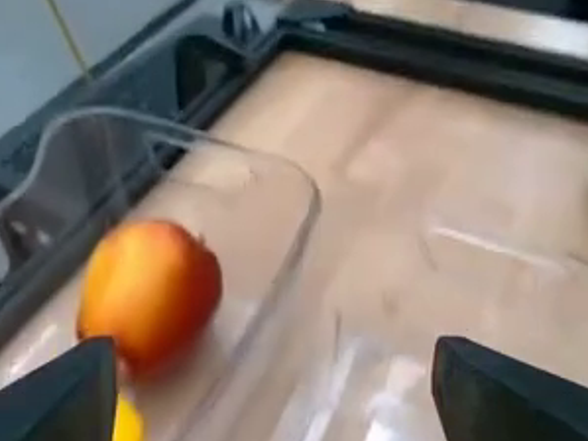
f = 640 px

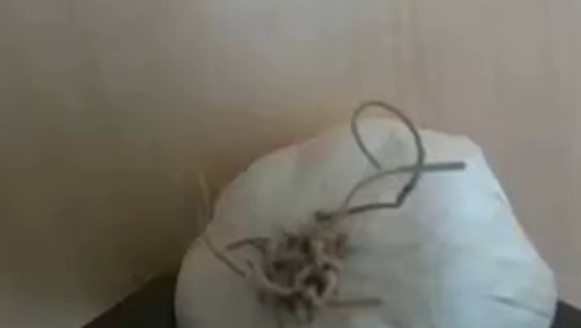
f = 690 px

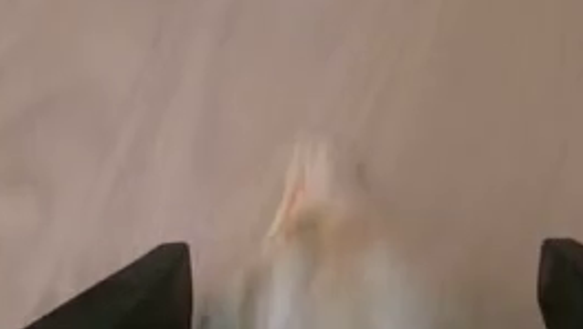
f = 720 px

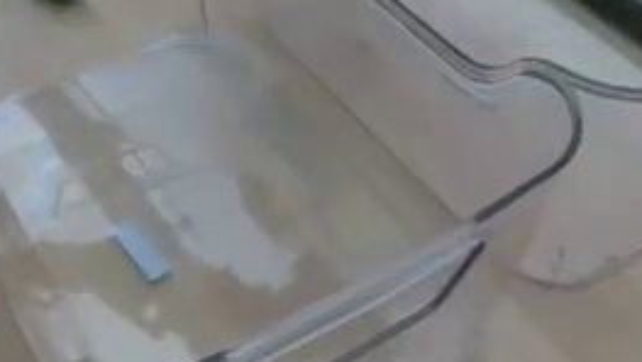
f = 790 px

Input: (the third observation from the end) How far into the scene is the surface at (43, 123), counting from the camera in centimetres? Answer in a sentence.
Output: It's 10.8 cm away.
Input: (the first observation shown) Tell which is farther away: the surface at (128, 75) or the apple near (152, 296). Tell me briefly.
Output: Probably the surface at (128, 75).
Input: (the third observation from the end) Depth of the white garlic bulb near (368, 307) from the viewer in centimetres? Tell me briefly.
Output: Depth: 8.1 cm.
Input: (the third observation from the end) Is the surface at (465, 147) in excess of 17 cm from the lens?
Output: nope
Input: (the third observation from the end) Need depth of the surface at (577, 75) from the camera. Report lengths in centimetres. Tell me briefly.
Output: About 13.1 cm from the camera.
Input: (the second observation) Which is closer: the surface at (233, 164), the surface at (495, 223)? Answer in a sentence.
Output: The surface at (495, 223) is nearer the lens.
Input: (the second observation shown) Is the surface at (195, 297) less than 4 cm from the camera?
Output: nope
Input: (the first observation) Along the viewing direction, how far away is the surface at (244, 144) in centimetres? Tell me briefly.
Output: Depth: 53.7 cm.
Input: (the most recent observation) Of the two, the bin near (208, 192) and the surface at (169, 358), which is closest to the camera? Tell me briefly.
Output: The surface at (169, 358), I think.
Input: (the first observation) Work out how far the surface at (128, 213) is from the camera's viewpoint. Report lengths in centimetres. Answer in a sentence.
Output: Its depth is about 46.5 cm.
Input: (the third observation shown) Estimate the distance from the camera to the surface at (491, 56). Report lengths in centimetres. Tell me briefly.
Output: Maybe 15.0 cm.
